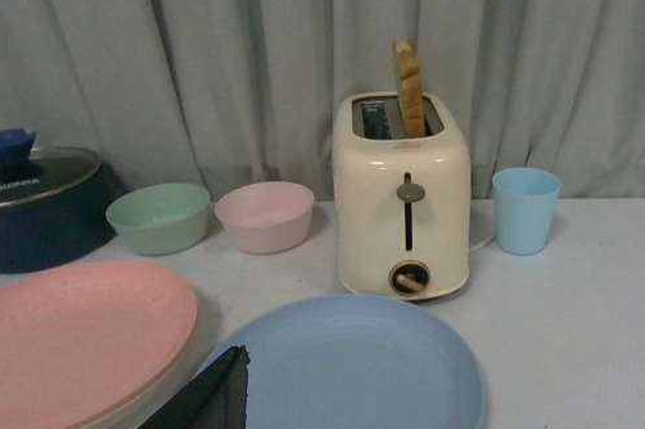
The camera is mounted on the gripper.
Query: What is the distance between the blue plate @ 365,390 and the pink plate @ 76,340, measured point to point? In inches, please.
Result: 11.3 inches
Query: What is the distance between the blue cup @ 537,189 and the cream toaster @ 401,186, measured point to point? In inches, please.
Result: 9.4 inches
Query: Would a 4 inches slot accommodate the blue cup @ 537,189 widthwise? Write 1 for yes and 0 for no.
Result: 1
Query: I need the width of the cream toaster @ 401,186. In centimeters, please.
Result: 12.6 centimeters
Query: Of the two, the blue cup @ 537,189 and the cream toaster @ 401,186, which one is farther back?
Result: the blue cup
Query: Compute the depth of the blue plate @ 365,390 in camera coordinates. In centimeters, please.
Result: 43.3 centimeters
